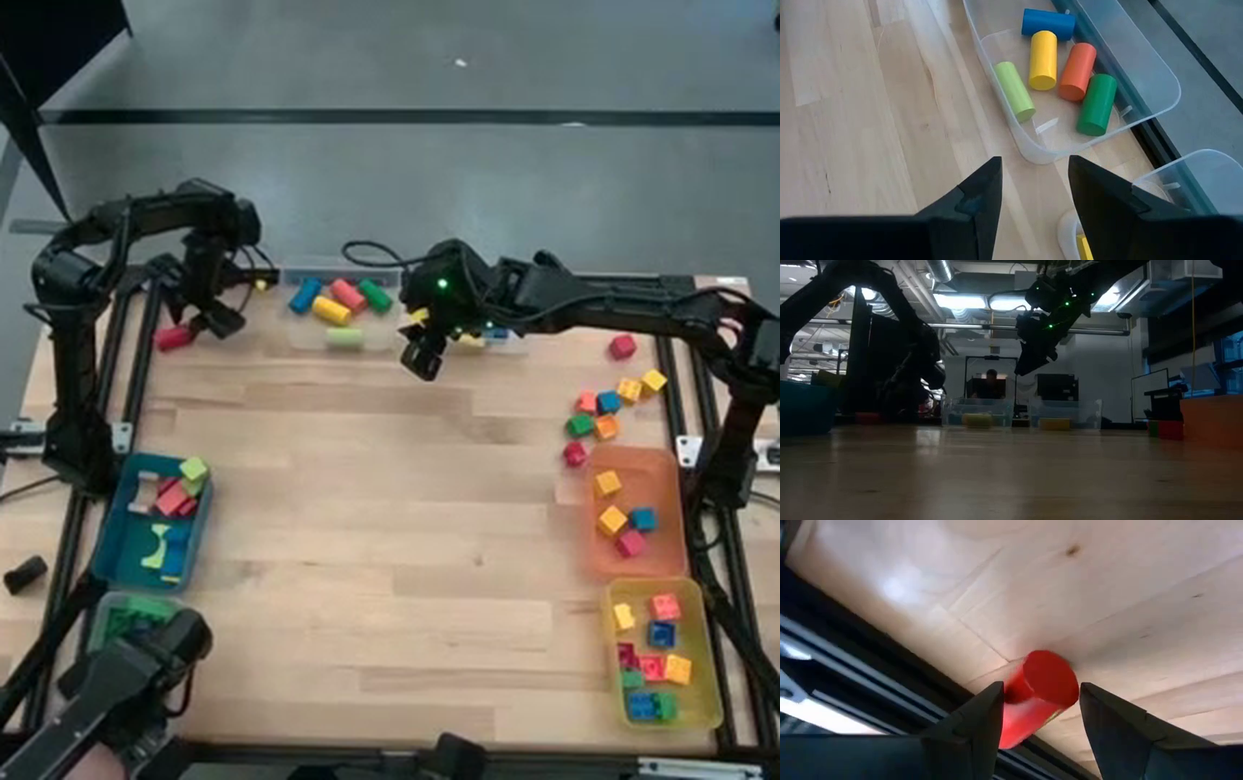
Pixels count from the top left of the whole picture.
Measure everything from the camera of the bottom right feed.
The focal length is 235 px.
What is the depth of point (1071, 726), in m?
0.165
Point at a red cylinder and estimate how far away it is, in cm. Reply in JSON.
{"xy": [1040, 688], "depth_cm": 10.0}
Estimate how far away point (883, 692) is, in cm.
12.6
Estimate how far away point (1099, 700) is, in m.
0.084
